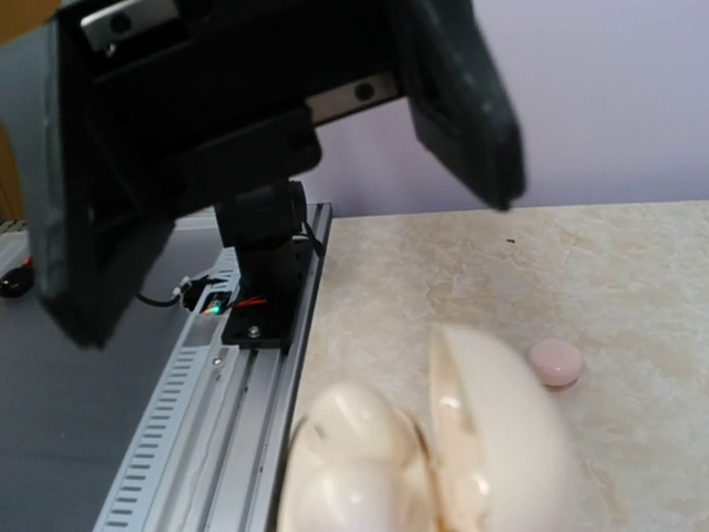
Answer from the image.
Input: How much distance separates the camera from point [396, 313]?
Output: The camera is 566mm from point [396, 313].
Input: depth check: point [633, 161] beyond point [571, 311]? Answer yes or no.
Output: Yes.
Input: How much distance separates the camera from point [120, 254]?
Output: I'd say 114mm.
Input: Please estimate how far point [676, 272] lies from point [120, 254].
Output: Straight line: 615mm.
Input: I'm trying to tell which is farther from the camera, point [676, 272] or point [427, 237].
Output: Point [427, 237], by depth.
Input: Would you say point [311, 184] sits under 2000mm away from the camera? Answer yes or no.
Output: Yes.
Input: Tell me how far it is between point [571, 311] and point [311, 184].
Output: 408mm
Input: Length of the straight line joining point [633, 161] and point [427, 237]?
Output: It's about 328mm.
